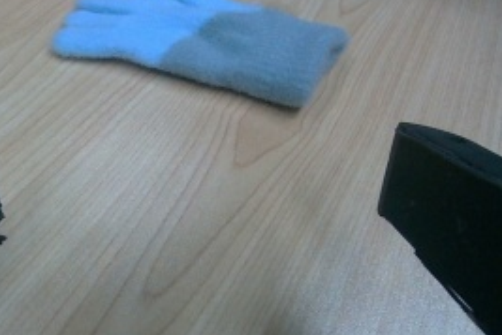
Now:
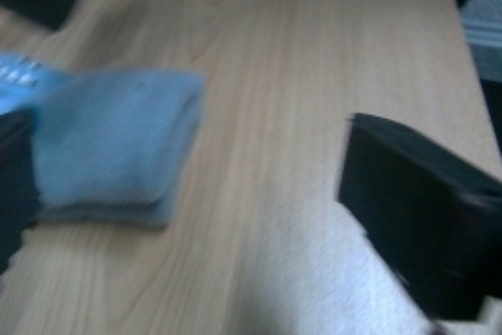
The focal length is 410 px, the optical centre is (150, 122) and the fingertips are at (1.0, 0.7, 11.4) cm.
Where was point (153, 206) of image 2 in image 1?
[291, 107]
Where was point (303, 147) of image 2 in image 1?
[437, 97]
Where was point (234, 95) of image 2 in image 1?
[376, 45]
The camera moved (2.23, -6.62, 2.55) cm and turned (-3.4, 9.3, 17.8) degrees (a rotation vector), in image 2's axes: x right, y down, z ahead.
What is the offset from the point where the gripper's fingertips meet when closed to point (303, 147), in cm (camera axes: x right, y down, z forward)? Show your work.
In image 1: (437, 97)
Lens distortion: small
Without the rotation = (437, 97) rotated by (3.4, -9.3, -17.8) degrees = (328, 6)
Disparity in y = 6 - 147 = -141 px
Pixels from centre = 6 - 122 = -116 px
Depth = (focal length × move down - pixels from centre × move ahead) / disparity = (410 × (-6.62) - (-116) × 2.55) / (-141) = (-2714.2 - (-295.8)) / (-141) = -2418.4 / (-141) = 17.2 cm
Right of the camera = (x - centre x) × depth / focal length = (303 - 150) × 17.2 / 410 = 6.4 cm
Down from the camera = (y - centre y) × depth / focal length = (147 - 122) × 17.2 / 410 = 1.0 cm
Offset = (right, down, depth) - fingertips = (6.4, 1.0, 17.2) - (1.0, 0.7, 11.4) = (5.4, 0.3, 5.8) cm
Between the fingers? no
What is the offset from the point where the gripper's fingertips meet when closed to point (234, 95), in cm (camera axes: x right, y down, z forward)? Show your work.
In image 1: (376, 45)
Lens distortion: small
Without the rotation = (376, 45) rotated by (3.4, -9.3, -17.8) degrees = (264, -27)
Disparity in y = -27 - 95 = -122 px
Pixels from centre = -27 - 122 = -149 px
Depth = (focal length × move down - pixels from centre × move ahead) / disparity = (410 × (-6.62) - (-149) × 2.55) / (-122) = (-2714.2 - (-379.95)) / (-122) = -2334.25 / (-122) = 19.1 cm
Right of the camera = (x - centre x) × depth / focal length = (234 - 150) × 19.1 / 410 = 3.9 cm
Down from the camera = (y - centre y) × depth / focal length = (95 - 122) × 19.1 / 410 = -1.3 cm
Offset = (right, down, depth) - fingertips = (3.9, -1.3, 19.1) - (1.0, 0.7, 11.4) = (2.9, -2.0, 7.7) cm
Between the fingers? no
